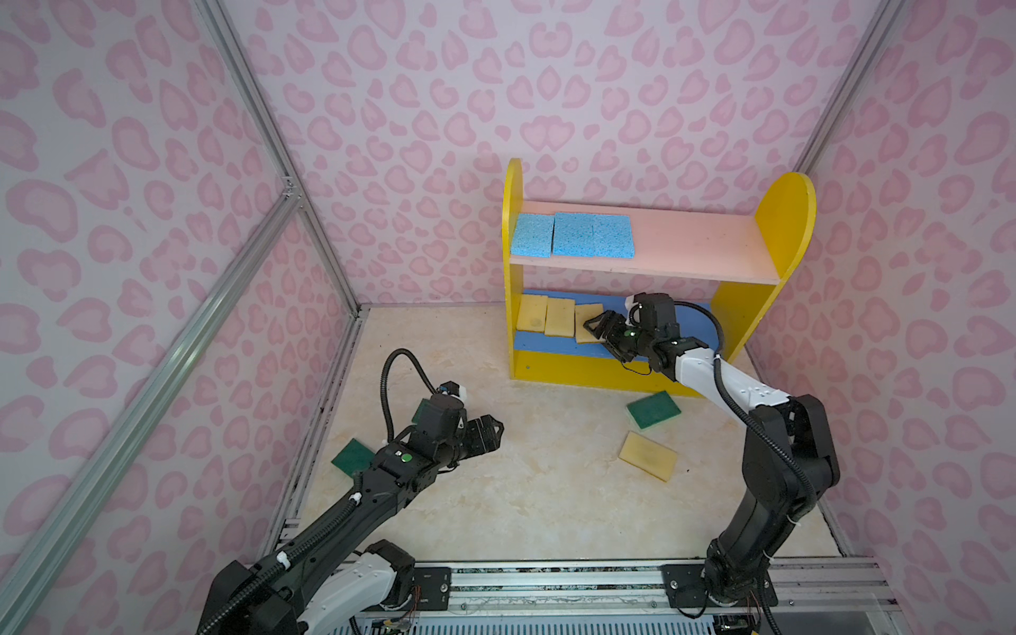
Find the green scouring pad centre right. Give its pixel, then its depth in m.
(646, 411), 0.980 m
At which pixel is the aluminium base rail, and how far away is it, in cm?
(627, 591), 75.2 cm
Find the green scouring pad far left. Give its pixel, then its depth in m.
(353, 455), 0.899 m
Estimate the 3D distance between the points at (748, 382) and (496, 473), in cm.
56.1
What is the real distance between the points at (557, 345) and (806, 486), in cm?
57.9
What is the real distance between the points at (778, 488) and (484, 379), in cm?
71.7
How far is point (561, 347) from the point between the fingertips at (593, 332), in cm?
8.4
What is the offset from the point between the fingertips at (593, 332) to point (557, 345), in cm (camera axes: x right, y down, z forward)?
-8.4, 3.3, 2.3
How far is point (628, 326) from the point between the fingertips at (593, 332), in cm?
11.2
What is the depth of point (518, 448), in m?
0.935
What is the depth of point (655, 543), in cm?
80.8
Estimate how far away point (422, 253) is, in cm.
112.1
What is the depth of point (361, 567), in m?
0.604
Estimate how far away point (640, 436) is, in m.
0.936
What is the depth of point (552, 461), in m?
0.913
